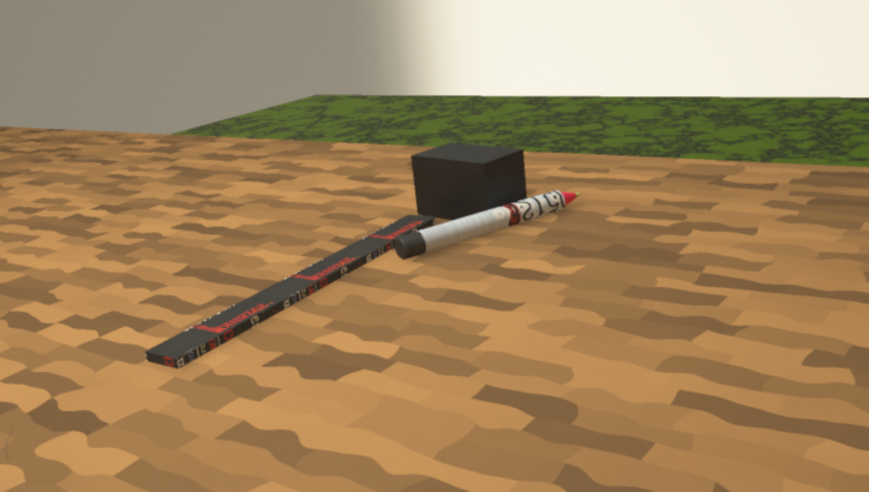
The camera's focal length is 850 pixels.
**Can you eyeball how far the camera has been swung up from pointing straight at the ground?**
Approx. 72°

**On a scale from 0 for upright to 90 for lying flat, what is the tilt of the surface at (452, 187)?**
Approx. 0°

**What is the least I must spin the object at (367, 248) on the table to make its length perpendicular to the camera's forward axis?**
Approx. 57°

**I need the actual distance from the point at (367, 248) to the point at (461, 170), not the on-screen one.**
Approx. 0.076 m

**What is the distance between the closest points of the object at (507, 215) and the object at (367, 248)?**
Approx. 0.010 m

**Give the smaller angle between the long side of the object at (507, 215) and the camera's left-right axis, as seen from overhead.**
Approx. 33°

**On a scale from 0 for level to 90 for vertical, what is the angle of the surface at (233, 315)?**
Approx. 0°

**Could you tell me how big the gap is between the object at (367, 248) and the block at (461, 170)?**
Approx. 0.010 m

